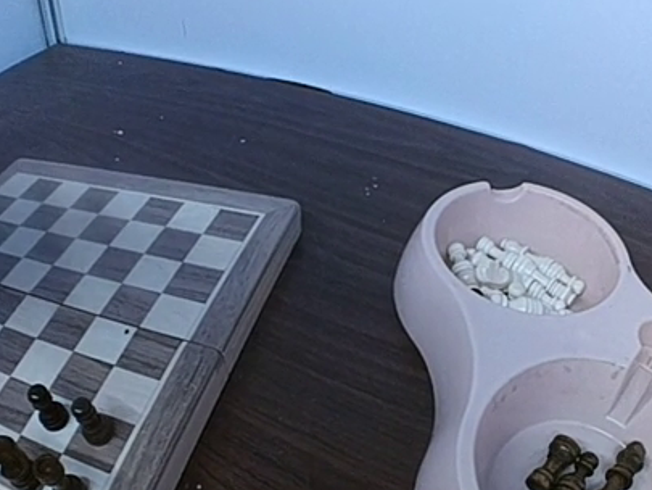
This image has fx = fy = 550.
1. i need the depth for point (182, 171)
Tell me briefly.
The range from the camera to point (182, 171) is 47.7cm.
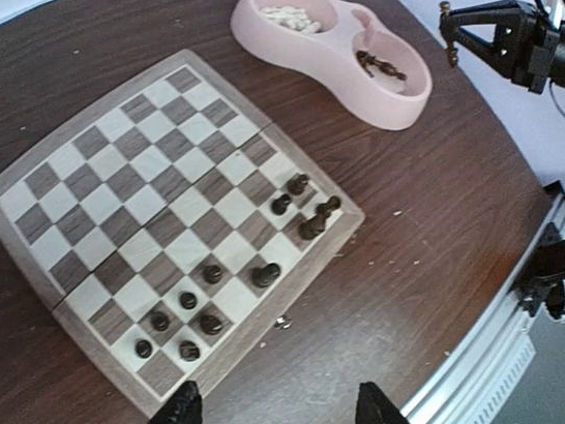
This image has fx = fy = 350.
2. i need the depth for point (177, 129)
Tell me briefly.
The range from the camera to point (177, 129) is 33.4cm.
